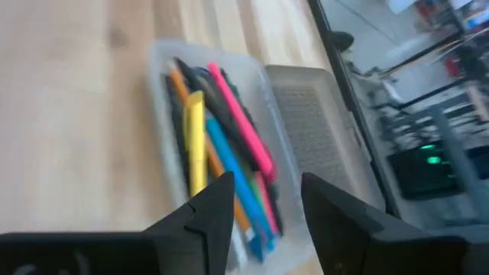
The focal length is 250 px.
Relative to where the gripper currently aims, the box at (x=161, y=56) lies 3.8 inches left and 1.8 inches up.
Of the yellow marker at (x=195, y=137) and the pink pen at (x=243, y=123), the one the claw is nearest to is the yellow marker.
Along the tool axis, the box at (x=161, y=56) sits beyond the tool tip by 6.7 inches.
